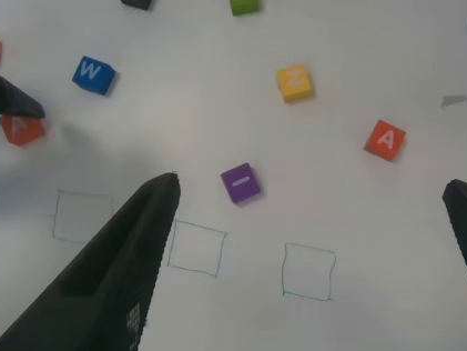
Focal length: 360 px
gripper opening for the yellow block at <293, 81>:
3.3cm
